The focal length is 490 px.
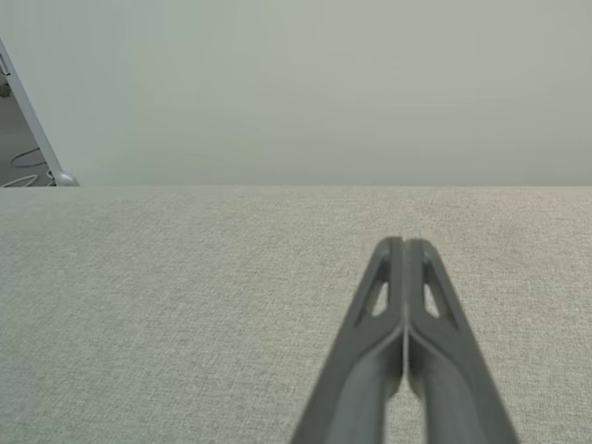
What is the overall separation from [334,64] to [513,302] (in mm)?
441

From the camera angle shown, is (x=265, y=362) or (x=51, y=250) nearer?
(x=265, y=362)

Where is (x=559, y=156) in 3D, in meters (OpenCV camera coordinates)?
(0.337, -0.084, 0.582)

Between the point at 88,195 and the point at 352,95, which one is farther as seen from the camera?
the point at 352,95

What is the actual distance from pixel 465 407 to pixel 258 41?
65.8 cm

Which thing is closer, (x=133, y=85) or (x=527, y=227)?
(x=527, y=227)

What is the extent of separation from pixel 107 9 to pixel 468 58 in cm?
50.6

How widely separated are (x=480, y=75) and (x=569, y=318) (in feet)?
1.265

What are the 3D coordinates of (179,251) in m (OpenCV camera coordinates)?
(-0.089, 0.022, 0.411)

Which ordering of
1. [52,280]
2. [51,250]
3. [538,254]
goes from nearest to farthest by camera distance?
[538,254], [52,280], [51,250]

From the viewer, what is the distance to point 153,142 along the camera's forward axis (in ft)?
2.758

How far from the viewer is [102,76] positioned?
2.640 ft

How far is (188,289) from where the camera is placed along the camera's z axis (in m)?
0.364

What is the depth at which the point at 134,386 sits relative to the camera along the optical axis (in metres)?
0.297

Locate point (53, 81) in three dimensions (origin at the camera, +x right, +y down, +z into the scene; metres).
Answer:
(-0.382, -0.226, 0.852)

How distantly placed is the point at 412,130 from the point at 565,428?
483 millimetres

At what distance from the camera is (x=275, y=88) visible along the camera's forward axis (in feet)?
2.275

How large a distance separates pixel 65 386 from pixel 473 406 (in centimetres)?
29.5

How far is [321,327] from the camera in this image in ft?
0.999

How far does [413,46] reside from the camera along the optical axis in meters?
0.583

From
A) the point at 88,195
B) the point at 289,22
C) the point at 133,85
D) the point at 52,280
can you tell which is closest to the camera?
the point at 52,280

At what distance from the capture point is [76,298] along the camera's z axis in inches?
14.98

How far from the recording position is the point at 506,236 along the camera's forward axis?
35.5 cm
